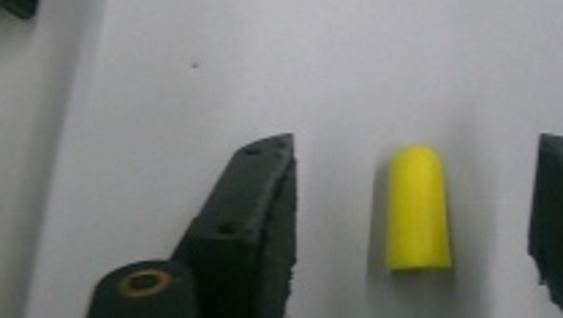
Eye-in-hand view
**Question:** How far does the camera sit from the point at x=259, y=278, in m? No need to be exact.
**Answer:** 0.07 meters

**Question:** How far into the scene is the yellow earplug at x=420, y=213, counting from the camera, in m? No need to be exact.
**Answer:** 0.11 meters

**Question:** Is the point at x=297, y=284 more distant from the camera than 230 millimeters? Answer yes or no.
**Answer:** no

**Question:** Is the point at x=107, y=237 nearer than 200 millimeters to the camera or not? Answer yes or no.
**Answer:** yes

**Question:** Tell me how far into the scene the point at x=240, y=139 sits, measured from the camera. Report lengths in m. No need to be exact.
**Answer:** 0.13 meters

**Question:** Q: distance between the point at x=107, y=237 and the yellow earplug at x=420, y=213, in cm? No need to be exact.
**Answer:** 6 centimeters

